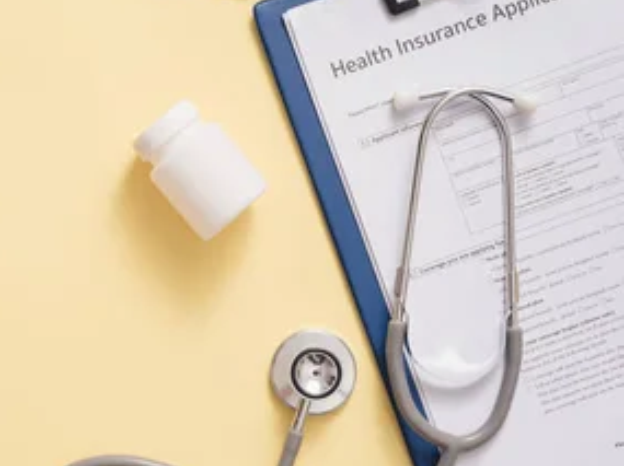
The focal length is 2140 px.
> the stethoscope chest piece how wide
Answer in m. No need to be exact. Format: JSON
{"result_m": 0.04}
